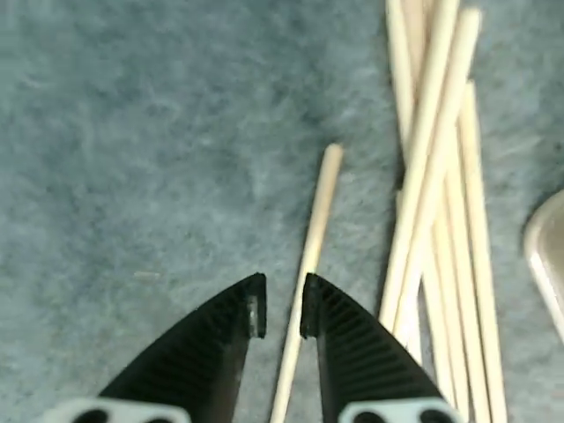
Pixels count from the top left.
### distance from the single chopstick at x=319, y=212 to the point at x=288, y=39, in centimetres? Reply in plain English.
The real-world distance between the single chopstick at x=319, y=212 and the point at x=288, y=39 is approximately 5.5 centimetres.

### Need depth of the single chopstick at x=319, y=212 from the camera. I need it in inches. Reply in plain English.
The distance from the camera to the single chopstick at x=319, y=212 is 5.3 inches.

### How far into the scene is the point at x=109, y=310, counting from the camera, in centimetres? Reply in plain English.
In this image, the depth of the point at x=109, y=310 is roughly 15.0 centimetres.

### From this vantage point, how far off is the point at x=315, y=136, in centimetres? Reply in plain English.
Measured from the camera, the point at x=315, y=136 is 12.9 centimetres away.

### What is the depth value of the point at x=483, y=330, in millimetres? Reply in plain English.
The range from the camera to the point at x=483, y=330 is 150 millimetres.

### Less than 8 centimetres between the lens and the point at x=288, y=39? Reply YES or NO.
NO.

